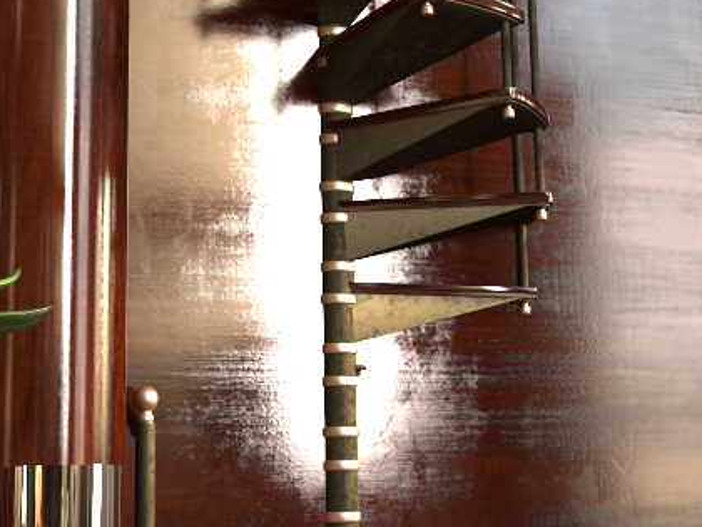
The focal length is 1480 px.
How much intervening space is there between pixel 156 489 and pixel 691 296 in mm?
1304

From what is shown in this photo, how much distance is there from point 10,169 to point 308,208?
2.47 feet

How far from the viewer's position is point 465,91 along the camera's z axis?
10.6 feet

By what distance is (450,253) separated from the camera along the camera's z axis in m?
3.15

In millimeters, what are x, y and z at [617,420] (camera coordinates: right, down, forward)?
(585, 344, 3242)

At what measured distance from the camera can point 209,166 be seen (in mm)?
2986

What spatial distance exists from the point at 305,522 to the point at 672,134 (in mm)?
1255

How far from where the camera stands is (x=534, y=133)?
9.97 feet

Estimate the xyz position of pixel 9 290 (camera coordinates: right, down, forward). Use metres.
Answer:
(-0.55, 0.04, 2.44)

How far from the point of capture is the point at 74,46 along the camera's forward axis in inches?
99.4

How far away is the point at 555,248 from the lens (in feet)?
10.7

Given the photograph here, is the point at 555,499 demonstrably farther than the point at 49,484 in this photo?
Yes

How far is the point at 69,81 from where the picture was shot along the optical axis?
8.24 ft

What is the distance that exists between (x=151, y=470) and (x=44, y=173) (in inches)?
22.7

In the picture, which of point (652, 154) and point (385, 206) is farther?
point (652, 154)

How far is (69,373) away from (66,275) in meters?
0.16

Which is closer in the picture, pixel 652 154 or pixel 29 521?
pixel 29 521

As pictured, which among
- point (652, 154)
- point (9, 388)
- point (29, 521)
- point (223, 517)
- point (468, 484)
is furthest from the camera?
point (652, 154)

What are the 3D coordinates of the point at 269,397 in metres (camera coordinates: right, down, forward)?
(-0.16, 0.26, 2.96)

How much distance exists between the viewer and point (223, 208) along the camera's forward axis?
9.79 ft

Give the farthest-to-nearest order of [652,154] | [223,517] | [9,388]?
1. [652,154]
2. [223,517]
3. [9,388]

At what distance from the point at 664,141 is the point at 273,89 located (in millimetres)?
953

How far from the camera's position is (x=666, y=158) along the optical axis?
11.1ft
